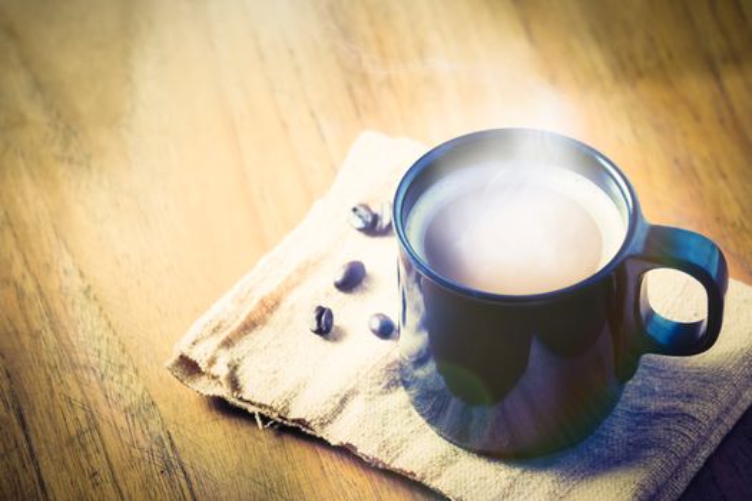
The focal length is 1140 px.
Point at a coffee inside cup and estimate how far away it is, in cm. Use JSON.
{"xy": [514, 226], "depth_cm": 42.3}
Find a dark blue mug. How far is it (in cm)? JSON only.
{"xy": [546, 332], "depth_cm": 37.3}
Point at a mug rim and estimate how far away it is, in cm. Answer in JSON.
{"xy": [499, 133], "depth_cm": 41.4}
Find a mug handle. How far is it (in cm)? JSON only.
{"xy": [689, 264], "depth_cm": 36.7}
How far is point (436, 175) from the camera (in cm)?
41.6
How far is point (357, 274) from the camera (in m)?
0.49
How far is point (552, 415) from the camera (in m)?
0.41
